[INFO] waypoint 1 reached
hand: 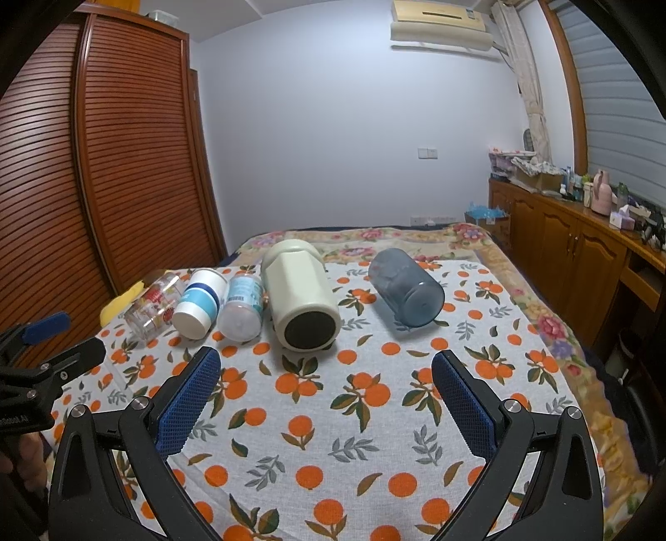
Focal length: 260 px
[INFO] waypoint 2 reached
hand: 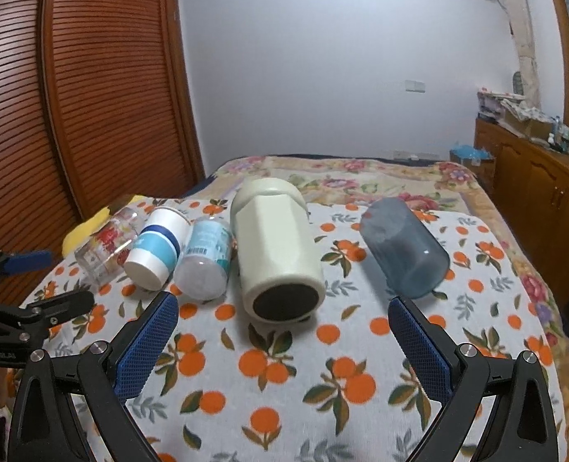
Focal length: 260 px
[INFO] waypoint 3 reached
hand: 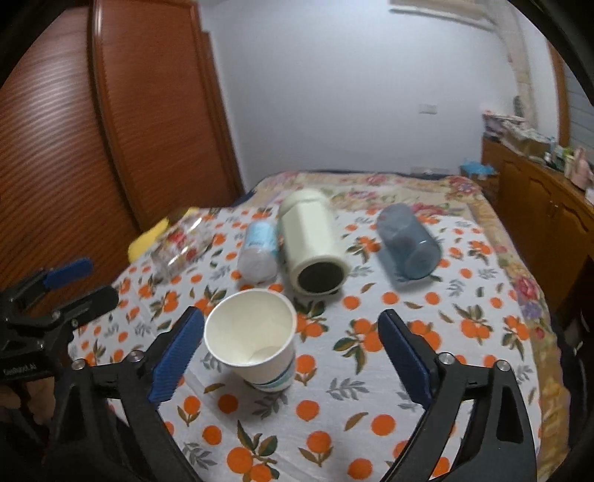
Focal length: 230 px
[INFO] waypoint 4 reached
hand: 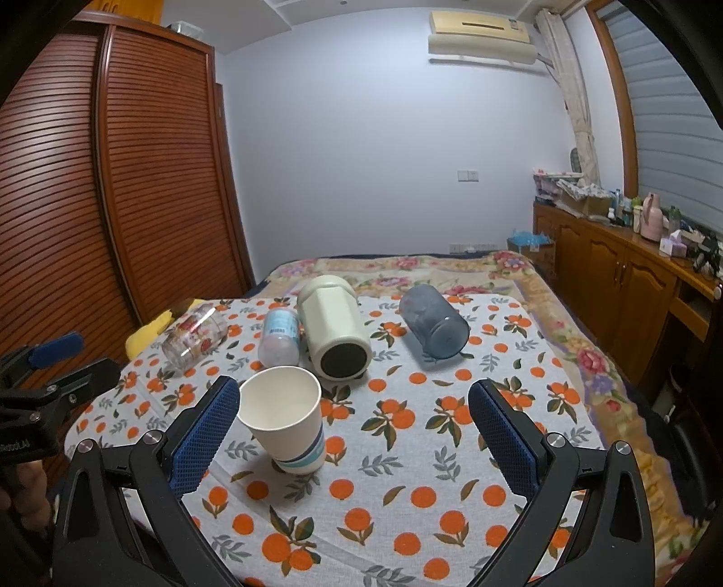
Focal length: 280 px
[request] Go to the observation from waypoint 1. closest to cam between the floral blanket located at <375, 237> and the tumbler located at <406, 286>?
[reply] tumbler
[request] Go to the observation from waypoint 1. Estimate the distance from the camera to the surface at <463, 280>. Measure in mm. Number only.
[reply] 375
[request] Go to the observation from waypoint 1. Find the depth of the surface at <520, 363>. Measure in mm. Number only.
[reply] 208
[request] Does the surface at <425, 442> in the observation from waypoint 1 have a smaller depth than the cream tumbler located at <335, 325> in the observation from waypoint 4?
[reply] Yes
